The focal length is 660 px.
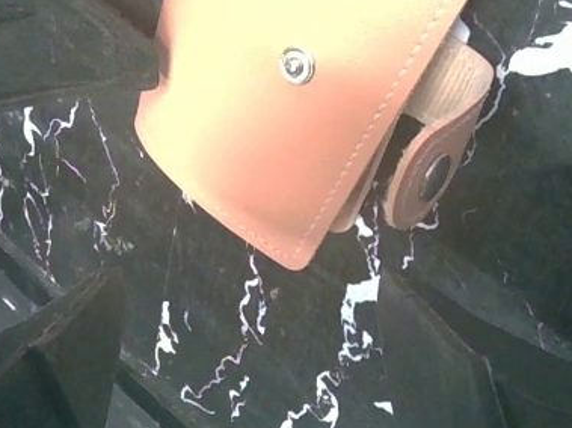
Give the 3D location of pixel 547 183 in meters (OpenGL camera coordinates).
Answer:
(0.057, 0.007, -0.146)

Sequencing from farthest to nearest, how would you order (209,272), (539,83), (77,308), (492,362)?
(209,272)
(539,83)
(77,308)
(492,362)

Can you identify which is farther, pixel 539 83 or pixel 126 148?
pixel 126 148

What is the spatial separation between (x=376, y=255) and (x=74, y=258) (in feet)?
0.534

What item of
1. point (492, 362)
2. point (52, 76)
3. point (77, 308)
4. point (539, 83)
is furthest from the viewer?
point (52, 76)

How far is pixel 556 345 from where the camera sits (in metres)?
0.159

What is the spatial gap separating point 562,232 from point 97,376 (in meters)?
0.104

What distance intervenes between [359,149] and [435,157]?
0.018 m

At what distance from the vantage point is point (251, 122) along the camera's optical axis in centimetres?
16.5

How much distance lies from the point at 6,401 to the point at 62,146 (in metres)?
0.203

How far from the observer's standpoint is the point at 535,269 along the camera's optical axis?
0.155 metres

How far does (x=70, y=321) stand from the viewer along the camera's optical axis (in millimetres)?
107

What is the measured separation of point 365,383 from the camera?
0.669ft

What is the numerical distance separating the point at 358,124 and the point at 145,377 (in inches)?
7.54

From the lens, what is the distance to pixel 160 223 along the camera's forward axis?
24.2 centimetres

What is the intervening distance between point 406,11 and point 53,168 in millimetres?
191

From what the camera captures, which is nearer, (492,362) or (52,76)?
(492,362)

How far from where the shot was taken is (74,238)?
28.7 cm

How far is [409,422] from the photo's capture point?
122 millimetres

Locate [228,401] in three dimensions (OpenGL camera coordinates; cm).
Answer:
(-2.3, -7.3, -25.6)

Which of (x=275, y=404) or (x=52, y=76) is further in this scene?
(x=275, y=404)

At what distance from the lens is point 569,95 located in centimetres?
13.6

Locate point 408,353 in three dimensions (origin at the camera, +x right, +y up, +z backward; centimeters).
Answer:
(2.2, -2.5, -12.1)
